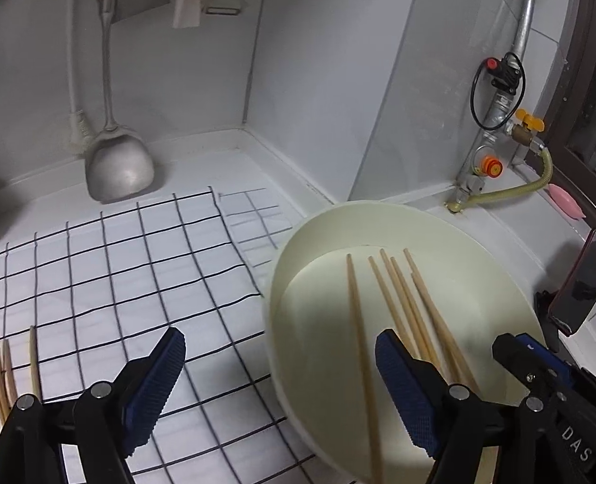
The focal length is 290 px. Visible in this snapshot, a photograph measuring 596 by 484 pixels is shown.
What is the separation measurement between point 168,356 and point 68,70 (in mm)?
395

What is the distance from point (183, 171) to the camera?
420 mm

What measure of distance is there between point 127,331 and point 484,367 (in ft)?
1.178

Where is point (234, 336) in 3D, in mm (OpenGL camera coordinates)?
(-55, -84, -243)

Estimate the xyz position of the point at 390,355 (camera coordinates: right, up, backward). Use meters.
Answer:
(0.035, -0.042, -0.100)

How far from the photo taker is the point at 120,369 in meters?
0.195

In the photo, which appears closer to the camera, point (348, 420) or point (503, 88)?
point (348, 420)

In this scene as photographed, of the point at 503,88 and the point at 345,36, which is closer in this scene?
the point at 345,36

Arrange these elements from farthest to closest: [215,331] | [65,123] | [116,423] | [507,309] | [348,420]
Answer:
1. [65,123]
2. [507,309]
3. [215,331]
4. [348,420]
5. [116,423]

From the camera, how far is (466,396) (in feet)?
0.221

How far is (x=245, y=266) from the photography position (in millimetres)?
301

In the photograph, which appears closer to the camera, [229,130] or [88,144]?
[88,144]

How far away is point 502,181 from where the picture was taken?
1.428 feet

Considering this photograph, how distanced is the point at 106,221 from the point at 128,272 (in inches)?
3.07

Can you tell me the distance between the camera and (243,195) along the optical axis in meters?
0.374

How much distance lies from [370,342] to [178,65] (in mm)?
437

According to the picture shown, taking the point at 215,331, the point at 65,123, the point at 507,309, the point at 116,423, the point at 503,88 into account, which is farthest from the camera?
the point at 503,88

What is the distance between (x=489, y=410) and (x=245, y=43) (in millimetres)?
504

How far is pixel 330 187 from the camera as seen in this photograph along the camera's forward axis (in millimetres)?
361

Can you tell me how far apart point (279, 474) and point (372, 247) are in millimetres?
254

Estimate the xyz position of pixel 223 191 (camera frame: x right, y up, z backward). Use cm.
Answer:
(-10.2, 7.0, -38.9)

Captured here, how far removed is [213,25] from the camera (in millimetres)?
330

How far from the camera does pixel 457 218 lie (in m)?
0.495
